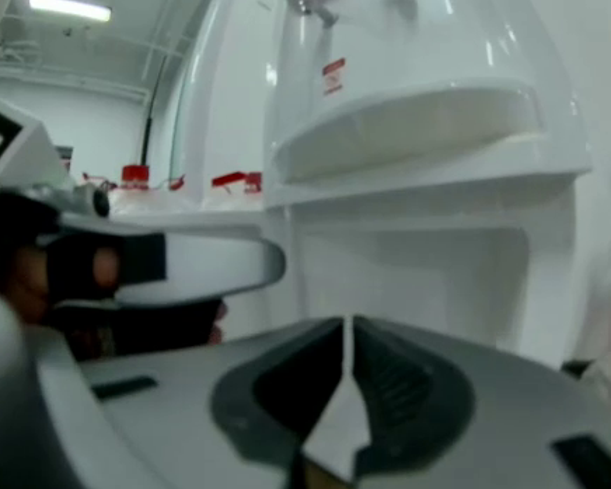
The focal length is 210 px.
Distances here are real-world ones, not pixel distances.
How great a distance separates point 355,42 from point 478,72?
5.65 inches

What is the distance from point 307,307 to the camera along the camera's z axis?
27.1 cm

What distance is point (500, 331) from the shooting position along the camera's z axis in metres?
0.220

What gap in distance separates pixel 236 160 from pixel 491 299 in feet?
2.420

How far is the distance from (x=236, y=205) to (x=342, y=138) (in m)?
0.380

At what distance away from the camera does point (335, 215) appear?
0.221 m

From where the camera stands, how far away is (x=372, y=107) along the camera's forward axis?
0.333ft

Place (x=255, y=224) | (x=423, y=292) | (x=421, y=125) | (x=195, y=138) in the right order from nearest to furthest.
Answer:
1. (x=421, y=125)
2. (x=255, y=224)
3. (x=423, y=292)
4. (x=195, y=138)

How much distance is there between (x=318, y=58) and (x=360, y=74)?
0.083 m

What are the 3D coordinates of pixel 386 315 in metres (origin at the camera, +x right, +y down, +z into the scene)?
(0.143, 0.134, 0.363)

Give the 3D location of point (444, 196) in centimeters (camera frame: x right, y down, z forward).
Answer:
(10.6, -3.5, 13.6)

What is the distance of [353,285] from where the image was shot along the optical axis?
1.059ft

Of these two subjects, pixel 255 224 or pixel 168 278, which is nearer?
pixel 168 278

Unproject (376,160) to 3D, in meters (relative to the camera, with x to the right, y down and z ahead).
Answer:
(0.047, -0.056, 0.129)

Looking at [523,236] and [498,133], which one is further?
[523,236]

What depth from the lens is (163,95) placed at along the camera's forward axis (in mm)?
3005

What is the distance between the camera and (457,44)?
94 millimetres

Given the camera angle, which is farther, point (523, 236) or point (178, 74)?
point (178, 74)

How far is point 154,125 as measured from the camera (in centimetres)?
311.7

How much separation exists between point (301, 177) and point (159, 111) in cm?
455.1

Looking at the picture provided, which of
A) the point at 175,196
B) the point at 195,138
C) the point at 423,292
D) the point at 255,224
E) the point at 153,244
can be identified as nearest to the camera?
the point at 153,244

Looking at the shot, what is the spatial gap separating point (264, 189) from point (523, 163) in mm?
243

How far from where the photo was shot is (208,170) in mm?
604
